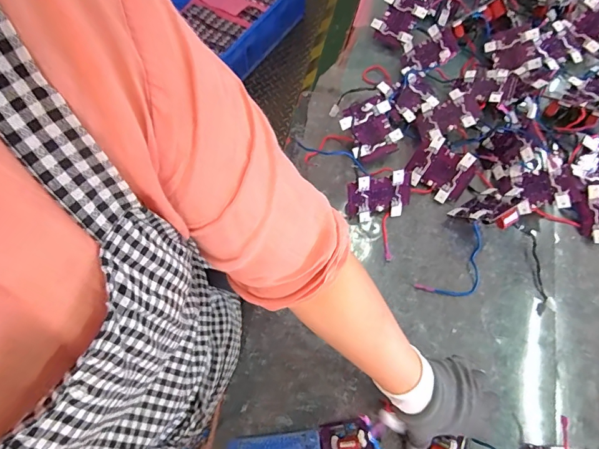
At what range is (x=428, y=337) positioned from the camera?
0.579 meters

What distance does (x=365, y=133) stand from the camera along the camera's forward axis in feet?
2.250

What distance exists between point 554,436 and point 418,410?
23.4cm

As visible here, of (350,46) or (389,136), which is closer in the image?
(389,136)

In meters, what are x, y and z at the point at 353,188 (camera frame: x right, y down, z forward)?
(0.080, -0.054, 0.615)

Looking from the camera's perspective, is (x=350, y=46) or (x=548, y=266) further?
(x=350, y=46)

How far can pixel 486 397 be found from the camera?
0.504m

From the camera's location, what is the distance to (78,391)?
0.682ft

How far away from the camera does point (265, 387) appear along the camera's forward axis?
56.7 centimetres

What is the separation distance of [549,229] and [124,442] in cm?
64.8

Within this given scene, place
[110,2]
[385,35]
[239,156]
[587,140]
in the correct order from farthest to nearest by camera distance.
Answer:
[385,35] > [587,140] > [239,156] > [110,2]

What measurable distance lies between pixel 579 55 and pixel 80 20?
88.0 centimetres

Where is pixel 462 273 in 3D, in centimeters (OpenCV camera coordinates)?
(24.4, 7.4, 62.0)

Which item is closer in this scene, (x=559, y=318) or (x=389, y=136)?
(x=559, y=318)

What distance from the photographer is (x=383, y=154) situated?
719 mm

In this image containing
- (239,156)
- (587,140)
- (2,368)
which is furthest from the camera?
(587,140)

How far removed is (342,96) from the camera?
760 millimetres

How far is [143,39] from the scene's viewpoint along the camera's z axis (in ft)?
0.598

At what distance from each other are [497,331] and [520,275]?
0.317ft

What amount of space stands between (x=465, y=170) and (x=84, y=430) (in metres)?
0.595

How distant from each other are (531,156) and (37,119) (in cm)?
64.5

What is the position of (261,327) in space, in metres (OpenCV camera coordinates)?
(-0.056, 0.149, 0.598)

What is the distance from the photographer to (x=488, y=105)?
2.293 feet
